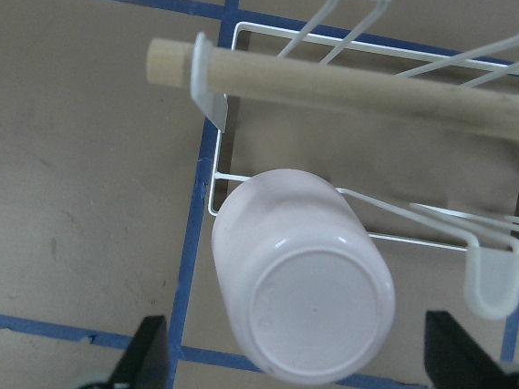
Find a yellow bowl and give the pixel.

I can't answer that: there isn't a yellow bowl in the photo.

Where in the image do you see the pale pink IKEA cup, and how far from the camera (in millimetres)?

[303, 307], 140 mm

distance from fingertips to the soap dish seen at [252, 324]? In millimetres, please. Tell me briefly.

I can't see the soap dish here.

